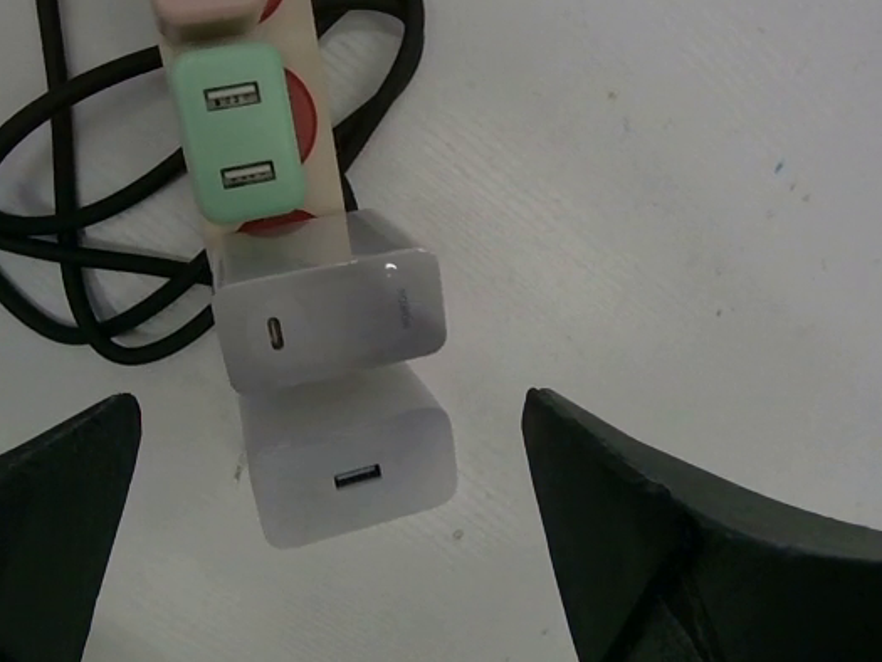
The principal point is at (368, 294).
Prompt: With the camera at the origin and axes x right, y down, z forward, what are the coordinates of the beige power strip in cm?
Response: (-2.4, -7.8, 19.0)

